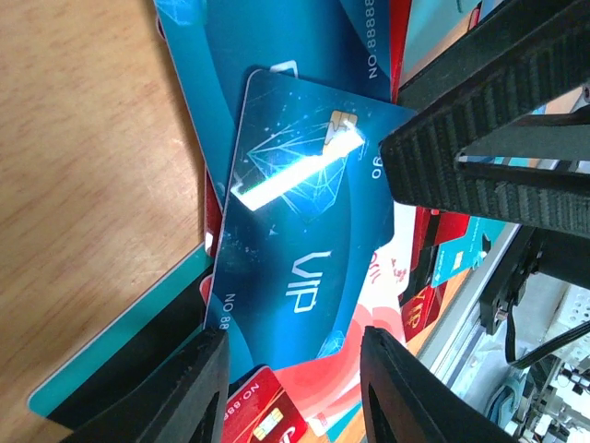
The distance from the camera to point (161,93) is 68 millimetres.
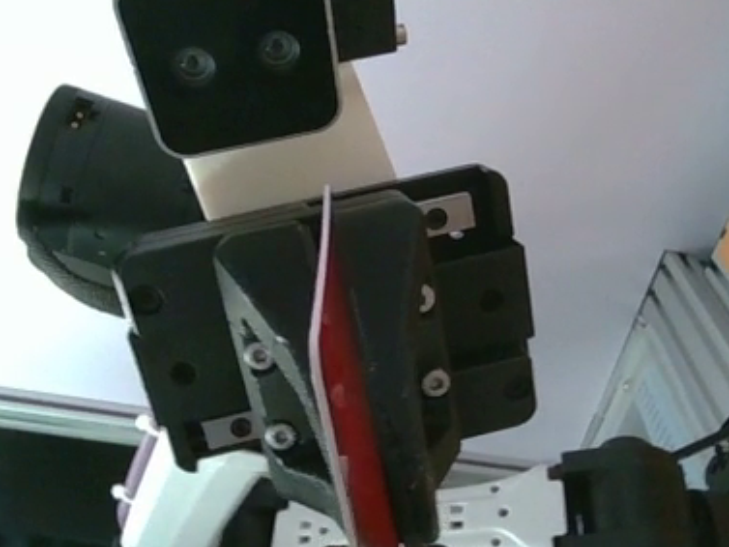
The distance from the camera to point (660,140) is 655 millimetres.
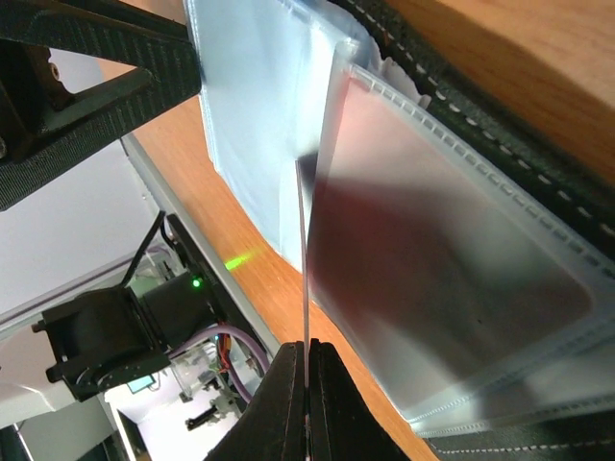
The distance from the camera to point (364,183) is 79 millimetres.
